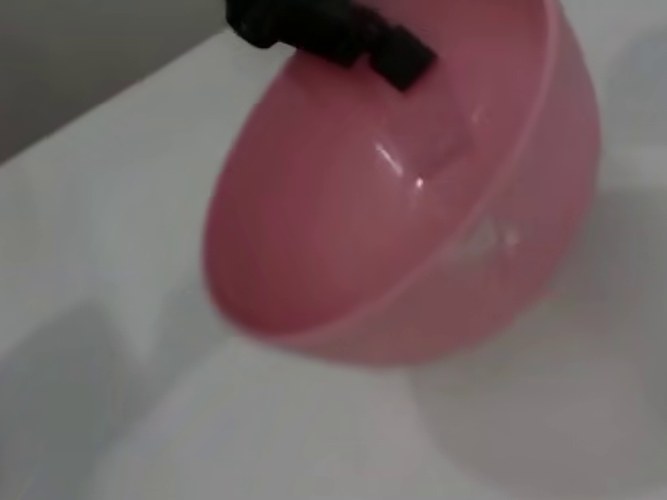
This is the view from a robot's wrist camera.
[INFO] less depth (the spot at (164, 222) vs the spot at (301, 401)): spot at (301, 401)
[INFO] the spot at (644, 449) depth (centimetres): 31.7
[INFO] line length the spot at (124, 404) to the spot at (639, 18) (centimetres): 34.2
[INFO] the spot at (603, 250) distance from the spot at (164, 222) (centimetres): 26.4
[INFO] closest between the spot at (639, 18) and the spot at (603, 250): spot at (603, 250)
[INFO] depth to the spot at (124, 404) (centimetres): 44.6
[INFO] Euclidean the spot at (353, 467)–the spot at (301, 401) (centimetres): 4.8
